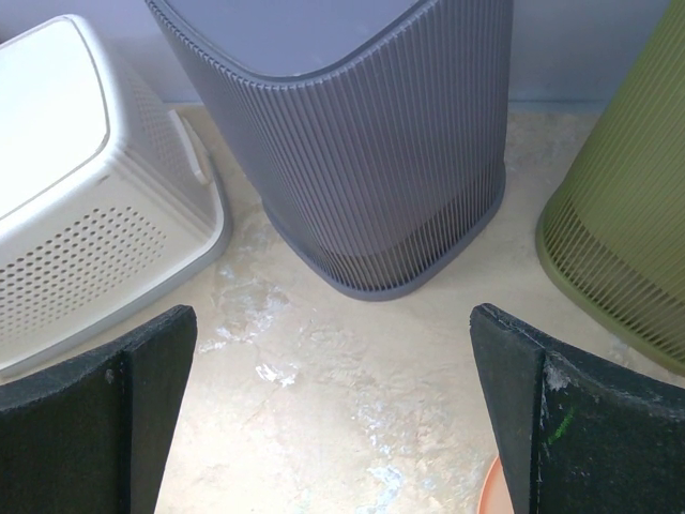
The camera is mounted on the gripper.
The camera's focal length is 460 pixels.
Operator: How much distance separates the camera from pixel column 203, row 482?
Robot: 46.1 centimetres.
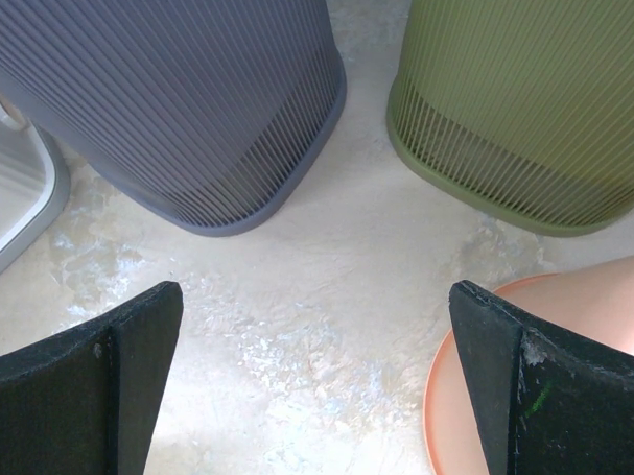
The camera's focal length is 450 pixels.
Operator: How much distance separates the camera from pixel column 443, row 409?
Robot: 35.8 centimetres.
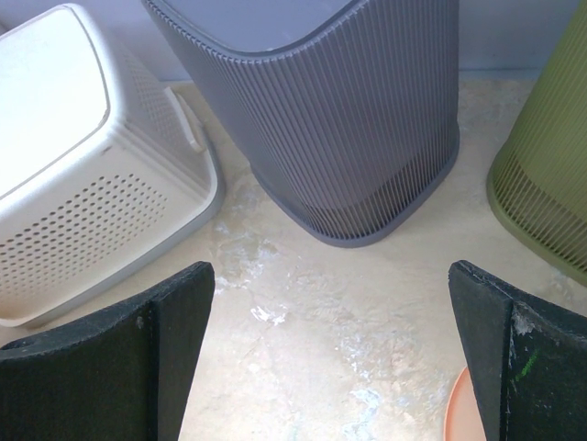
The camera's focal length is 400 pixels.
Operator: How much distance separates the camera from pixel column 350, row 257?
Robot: 48.3 centimetres.
